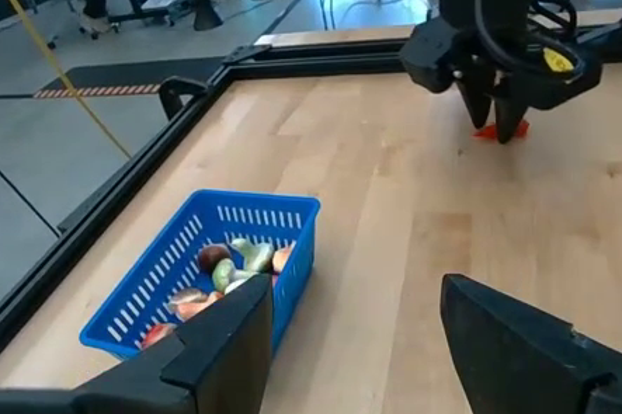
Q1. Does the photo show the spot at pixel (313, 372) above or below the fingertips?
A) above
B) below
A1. B)

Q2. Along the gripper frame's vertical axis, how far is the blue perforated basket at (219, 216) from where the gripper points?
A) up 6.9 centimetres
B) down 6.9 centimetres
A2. B)

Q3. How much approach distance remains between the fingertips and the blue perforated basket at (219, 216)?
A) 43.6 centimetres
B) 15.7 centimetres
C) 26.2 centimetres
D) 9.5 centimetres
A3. C)

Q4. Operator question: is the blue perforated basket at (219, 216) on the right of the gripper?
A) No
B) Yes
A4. A)

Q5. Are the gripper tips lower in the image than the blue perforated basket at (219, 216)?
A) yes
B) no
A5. A)

